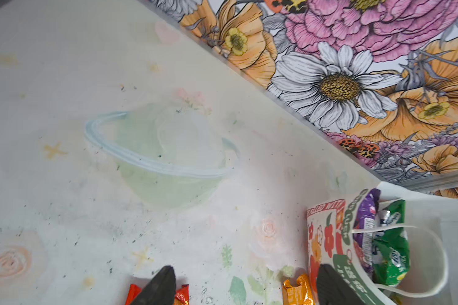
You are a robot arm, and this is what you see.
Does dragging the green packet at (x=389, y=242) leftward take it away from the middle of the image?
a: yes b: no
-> b: no
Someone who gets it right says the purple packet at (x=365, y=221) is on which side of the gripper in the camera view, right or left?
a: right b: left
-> a: right
